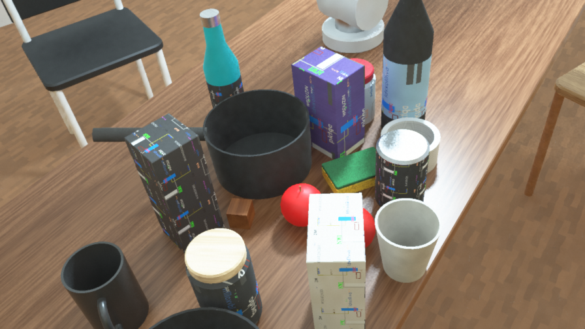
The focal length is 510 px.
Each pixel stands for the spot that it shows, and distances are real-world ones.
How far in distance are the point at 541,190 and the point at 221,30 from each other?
1421mm

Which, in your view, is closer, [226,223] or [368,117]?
[226,223]

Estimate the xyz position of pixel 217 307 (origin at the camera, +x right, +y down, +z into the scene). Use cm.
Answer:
(-8.7, 16.6, 59.5)

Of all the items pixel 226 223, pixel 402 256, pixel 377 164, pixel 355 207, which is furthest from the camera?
pixel 226 223

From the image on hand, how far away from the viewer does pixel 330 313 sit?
0.574 m

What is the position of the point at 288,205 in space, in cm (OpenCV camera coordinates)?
(-0.6, 5.9, 73.5)

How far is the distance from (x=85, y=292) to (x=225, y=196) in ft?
0.950

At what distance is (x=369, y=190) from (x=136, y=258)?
36.7cm

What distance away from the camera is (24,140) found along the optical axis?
2.293m

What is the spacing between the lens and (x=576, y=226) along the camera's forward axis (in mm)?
1669

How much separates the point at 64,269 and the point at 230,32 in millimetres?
2379

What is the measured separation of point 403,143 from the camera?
0.717 m

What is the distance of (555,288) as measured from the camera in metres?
1.514

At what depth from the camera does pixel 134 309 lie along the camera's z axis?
0.650 metres

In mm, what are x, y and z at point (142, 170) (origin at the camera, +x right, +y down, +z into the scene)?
(-199, 8, 678)

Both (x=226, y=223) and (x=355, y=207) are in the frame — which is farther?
(x=226, y=223)

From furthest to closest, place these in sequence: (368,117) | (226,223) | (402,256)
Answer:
(368,117) → (226,223) → (402,256)

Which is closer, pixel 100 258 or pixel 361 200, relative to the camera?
pixel 361 200

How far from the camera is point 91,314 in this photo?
0.622 m

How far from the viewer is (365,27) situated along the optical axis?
1073mm

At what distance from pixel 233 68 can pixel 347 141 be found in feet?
0.732

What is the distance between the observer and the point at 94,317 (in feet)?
2.051

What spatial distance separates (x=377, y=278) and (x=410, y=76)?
0.320 meters
